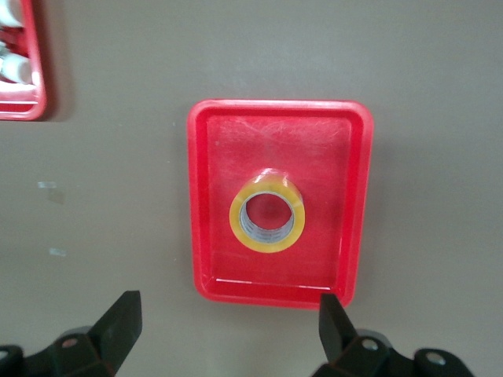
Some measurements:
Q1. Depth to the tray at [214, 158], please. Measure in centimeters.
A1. 48.4cm.

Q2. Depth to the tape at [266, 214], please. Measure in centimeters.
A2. 49.9cm.

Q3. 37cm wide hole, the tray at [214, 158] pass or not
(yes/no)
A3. Yes.

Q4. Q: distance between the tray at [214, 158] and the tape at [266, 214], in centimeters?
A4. 12.4cm.

